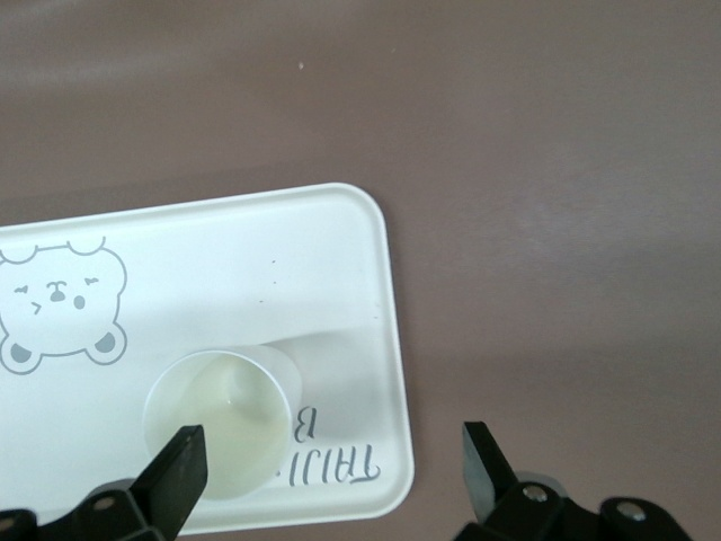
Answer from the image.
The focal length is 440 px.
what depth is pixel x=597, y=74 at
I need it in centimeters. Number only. 29.4
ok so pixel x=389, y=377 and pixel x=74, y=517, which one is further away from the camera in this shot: pixel x=389, y=377
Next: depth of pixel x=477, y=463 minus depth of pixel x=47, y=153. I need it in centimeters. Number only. -18.3
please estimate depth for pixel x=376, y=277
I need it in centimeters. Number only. 29.4
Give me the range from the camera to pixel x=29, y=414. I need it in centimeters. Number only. 30.5
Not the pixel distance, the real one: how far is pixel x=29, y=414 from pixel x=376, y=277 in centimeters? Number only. 26.3
